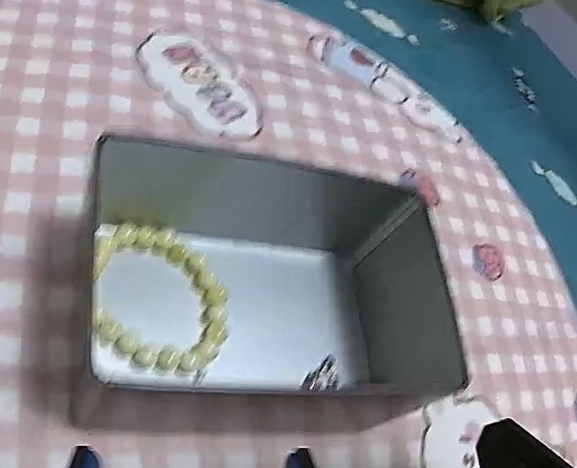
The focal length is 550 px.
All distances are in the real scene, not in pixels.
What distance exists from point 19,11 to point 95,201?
8.16 inches

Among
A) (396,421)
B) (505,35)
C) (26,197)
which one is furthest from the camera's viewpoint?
(505,35)

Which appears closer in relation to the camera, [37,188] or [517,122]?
[37,188]

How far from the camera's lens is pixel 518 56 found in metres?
1.385

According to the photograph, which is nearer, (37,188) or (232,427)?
(232,427)

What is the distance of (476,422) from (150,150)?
0.723 feet

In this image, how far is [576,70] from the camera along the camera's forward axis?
155.9 cm

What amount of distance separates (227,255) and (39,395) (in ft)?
0.362

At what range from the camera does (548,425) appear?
0.304 meters

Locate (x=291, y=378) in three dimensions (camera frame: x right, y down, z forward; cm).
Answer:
(0.2, 6.5, 23.9)

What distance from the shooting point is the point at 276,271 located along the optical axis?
268 mm

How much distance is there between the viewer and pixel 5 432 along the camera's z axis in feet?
0.572

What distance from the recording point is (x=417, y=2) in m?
1.252

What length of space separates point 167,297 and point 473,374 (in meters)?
0.180

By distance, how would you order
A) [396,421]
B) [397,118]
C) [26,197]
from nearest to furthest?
[26,197] → [396,421] → [397,118]

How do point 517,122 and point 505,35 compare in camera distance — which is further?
point 505,35

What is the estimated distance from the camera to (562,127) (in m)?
1.263

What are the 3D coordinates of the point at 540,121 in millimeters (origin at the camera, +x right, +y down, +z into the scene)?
(613, -289, 1208)

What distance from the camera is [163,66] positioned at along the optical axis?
31.6 cm

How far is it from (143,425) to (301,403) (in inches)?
2.40

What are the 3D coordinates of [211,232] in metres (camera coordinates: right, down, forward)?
(-0.036, -0.001, 0.253)

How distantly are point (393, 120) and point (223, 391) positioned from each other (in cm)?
28.3

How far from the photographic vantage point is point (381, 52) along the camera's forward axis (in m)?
1.013
